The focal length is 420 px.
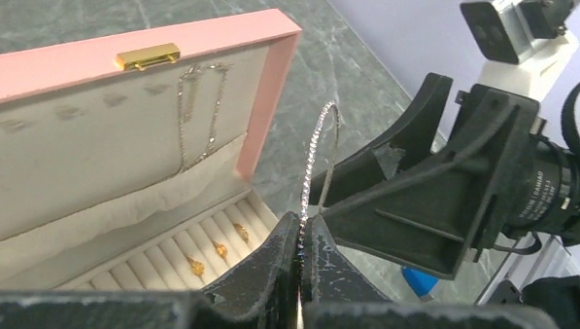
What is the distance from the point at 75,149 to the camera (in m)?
0.253

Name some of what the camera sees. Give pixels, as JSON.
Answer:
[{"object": "thin glittering wire hoop", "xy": [321, 147]}]

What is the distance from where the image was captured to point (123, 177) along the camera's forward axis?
0.303 metres

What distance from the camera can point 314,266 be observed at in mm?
95

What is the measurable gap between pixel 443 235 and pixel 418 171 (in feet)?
0.118

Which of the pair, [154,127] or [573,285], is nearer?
[154,127]

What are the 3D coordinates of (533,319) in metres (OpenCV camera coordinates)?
(0.020, 0.013, 0.033)

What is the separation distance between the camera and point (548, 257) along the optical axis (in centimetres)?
67.3

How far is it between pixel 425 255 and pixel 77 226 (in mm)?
222

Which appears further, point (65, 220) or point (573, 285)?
point (573, 285)

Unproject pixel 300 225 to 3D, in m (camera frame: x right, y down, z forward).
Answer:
(0.004, 0.019, 0.129)

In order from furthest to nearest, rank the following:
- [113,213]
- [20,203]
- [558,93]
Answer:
[558,93] > [113,213] > [20,203]

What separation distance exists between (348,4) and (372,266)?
552 millimetres

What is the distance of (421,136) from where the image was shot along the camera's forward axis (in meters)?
0.263

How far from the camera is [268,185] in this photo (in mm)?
517

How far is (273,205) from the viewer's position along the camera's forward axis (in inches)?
19.88

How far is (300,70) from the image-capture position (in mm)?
660

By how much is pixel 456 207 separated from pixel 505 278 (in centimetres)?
47.3
